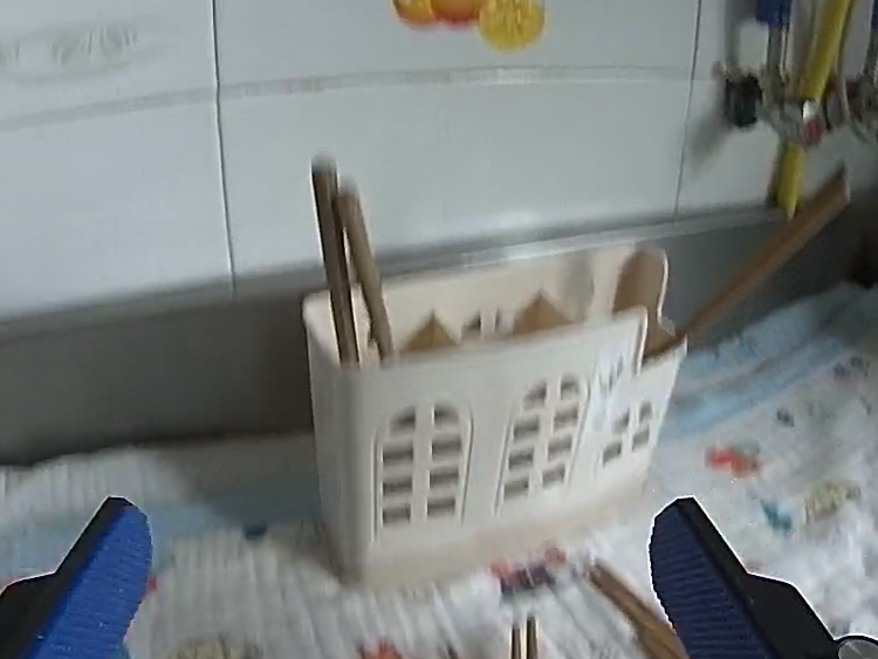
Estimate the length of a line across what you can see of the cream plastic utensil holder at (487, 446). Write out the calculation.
True size ≈ 15.4 cm
Edge pixels: (484, 268), (511, 558)
Size in the image = √((511 - 484)² + (558 - 268)²) = 291 px
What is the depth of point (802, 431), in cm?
45.6
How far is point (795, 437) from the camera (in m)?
0.451
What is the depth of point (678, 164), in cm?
50.3
